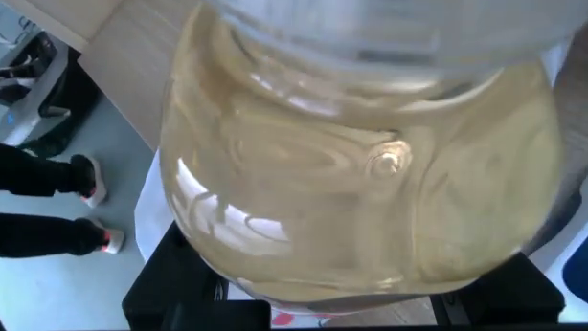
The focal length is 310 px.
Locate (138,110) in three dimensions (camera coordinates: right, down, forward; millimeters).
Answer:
(-204, -72, 409)

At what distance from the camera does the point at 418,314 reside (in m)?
0.222

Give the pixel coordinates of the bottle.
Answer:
(369, 159)

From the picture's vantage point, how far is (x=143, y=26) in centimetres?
47.1

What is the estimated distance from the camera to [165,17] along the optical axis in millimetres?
456

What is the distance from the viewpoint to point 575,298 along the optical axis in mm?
154

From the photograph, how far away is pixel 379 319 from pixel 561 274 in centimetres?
11.7

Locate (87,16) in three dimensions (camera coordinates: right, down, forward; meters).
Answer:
(-0.299, -0.216, 0.448)

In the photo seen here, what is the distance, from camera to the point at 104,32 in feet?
1.554

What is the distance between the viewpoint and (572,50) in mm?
242

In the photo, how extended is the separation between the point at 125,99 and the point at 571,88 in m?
0.480

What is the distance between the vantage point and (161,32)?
1.472 ft

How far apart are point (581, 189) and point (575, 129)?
1.80 inches

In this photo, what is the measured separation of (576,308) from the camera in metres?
0.153
